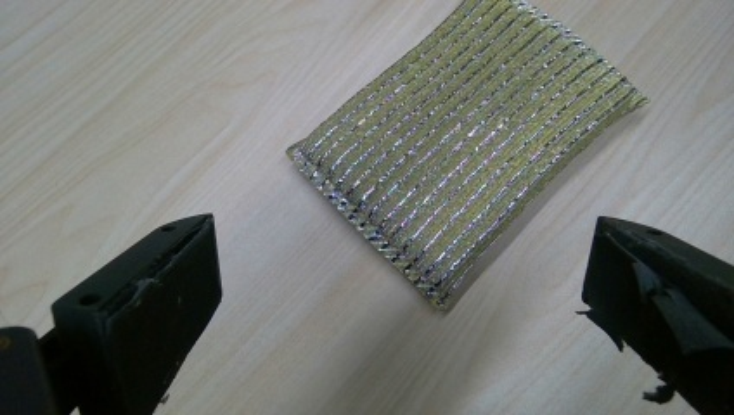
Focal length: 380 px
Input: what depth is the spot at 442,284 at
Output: 15.1cm
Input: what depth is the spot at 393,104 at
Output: 17.2cm
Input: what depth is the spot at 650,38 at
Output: 17.7cm
